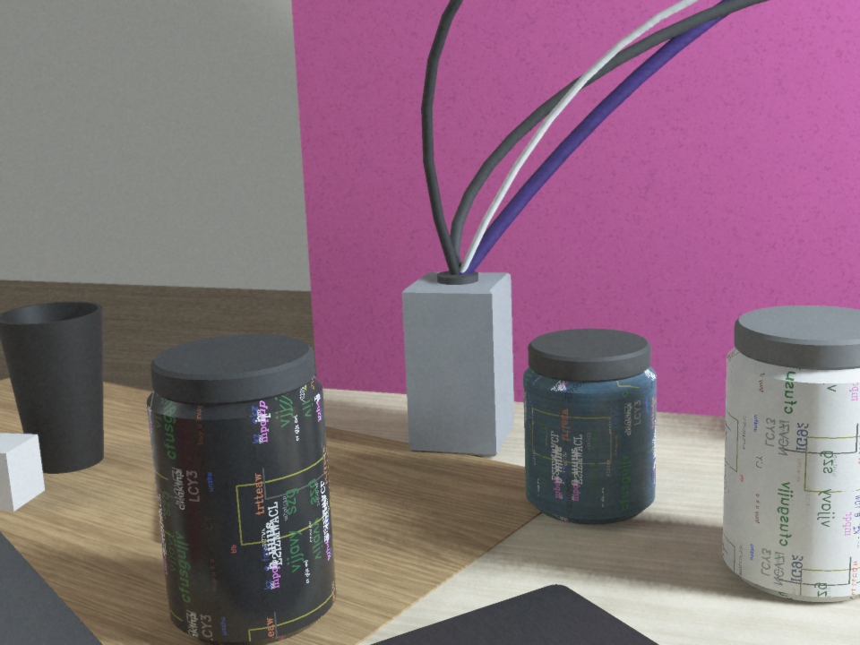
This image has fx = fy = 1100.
Of the jar near (242, 487) and the cup near (58, 380), which has the smaller depth? The jar is nearer the lens.
how far away is the surface at (143, 376) from the camera in this shot Around 431.8 cm.
Less than 91 cm from the camera: is that where the surface at (539, 396) is? Yes
